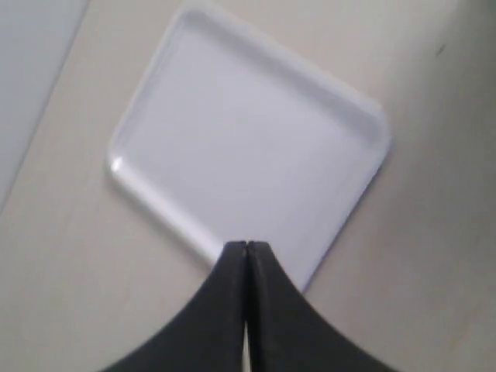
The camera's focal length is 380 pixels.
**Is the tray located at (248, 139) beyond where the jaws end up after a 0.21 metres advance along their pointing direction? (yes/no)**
Yes

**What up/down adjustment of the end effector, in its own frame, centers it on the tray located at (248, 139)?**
0.037 metres down

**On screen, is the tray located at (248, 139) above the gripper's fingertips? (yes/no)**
Yes

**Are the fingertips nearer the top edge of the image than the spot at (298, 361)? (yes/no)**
Yes

